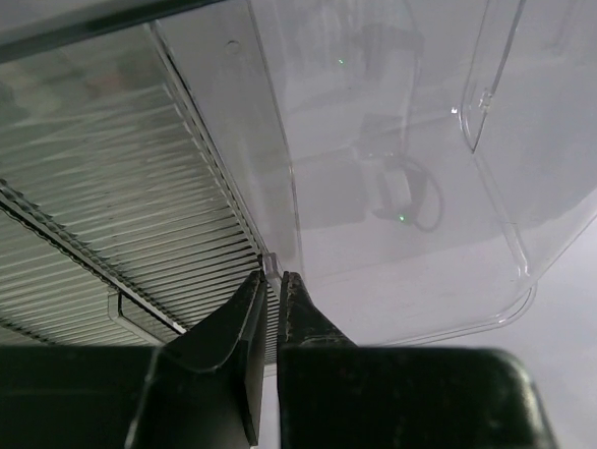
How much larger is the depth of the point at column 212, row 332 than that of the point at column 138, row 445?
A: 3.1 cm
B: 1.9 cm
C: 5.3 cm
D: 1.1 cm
C
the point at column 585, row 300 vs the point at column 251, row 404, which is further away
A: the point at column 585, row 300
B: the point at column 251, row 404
A
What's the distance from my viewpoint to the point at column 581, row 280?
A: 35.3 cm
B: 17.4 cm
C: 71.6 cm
C
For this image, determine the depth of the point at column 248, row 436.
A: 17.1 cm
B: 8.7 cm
B
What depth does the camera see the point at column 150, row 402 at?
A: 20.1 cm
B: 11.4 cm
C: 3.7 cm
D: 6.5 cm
C
